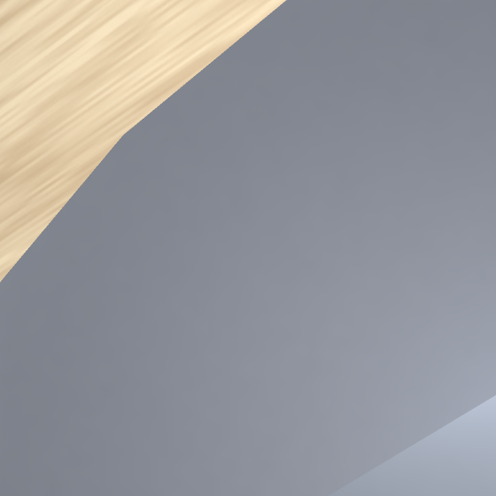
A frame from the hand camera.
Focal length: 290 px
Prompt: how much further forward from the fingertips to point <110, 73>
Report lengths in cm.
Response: Ignoring sideways offset, point <110, 73> is ahead of the fingertips along the approach axis by 3.1 centimetres.

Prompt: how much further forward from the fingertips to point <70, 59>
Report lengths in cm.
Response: Ignoring sideways offset, point <70, 59> is ahead of the fingertips along the approach axis by 3.1 centimetres.

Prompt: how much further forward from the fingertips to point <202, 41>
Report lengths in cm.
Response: Ignoring sideways offset, point <202, 41> is ahead of the fingertips along the approach axis by 3.1 centimetres.

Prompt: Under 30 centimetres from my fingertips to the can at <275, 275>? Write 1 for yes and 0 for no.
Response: 1

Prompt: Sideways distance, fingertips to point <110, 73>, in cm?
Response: The lateral move that lines the hand up with point <110, 73> is 6.5 centimetres left.

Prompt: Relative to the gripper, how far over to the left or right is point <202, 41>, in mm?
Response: The left/right displacement of point <202, 41> relative to the tool tip is 24 millimetres left.

